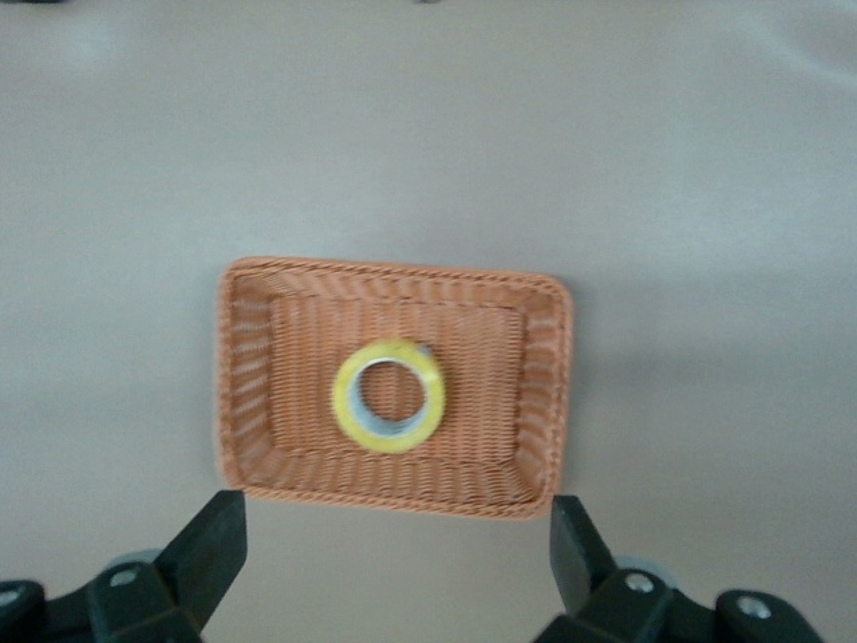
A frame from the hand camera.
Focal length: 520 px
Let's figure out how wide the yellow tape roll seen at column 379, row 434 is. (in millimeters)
approximately 113mm
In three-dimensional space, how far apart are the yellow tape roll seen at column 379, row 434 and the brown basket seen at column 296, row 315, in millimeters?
approximately 157mm
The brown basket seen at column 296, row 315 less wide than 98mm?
nope
